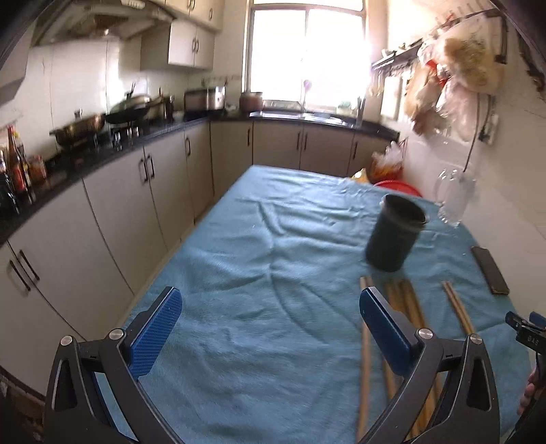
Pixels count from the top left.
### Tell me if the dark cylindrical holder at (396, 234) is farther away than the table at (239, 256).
No

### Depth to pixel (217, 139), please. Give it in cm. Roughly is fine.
152 cm

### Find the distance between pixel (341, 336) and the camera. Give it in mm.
211 mm

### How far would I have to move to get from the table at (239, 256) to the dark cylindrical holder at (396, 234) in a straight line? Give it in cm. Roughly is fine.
23 cm

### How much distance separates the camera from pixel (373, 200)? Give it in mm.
499 mm

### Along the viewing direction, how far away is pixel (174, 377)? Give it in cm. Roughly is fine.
15 cm

